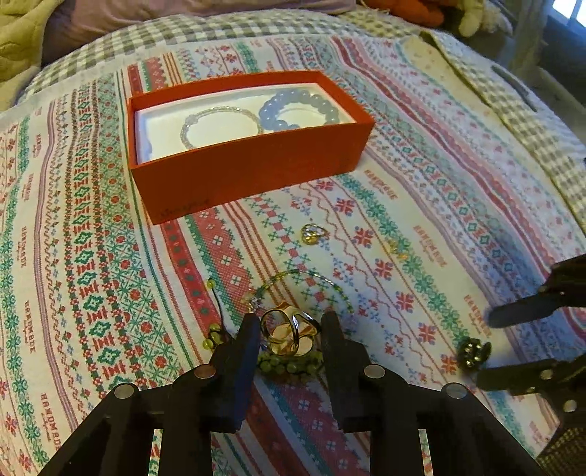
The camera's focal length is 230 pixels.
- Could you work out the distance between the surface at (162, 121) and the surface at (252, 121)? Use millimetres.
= 72
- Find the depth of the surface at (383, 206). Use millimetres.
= 200
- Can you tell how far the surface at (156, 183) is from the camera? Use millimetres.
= 140
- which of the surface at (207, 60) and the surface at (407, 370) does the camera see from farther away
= surface at (207, 60)
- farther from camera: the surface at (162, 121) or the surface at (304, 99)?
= surface at (304, 99)
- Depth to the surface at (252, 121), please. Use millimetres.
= 186
